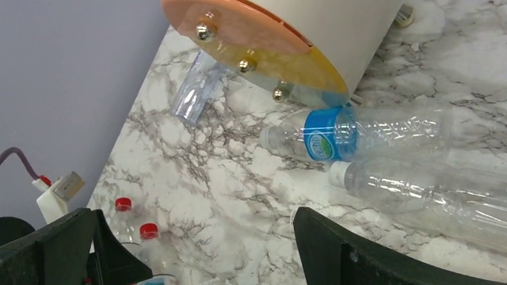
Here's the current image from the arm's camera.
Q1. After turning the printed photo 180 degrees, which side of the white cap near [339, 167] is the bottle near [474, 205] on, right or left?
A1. left

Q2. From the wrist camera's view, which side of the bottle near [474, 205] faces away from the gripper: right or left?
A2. right

